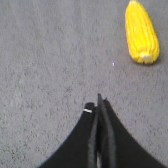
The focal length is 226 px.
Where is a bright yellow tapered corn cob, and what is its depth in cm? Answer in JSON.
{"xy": [142, 33], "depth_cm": 38.8}
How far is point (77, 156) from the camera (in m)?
0.07
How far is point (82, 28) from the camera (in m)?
0.47
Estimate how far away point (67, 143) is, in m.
0.08
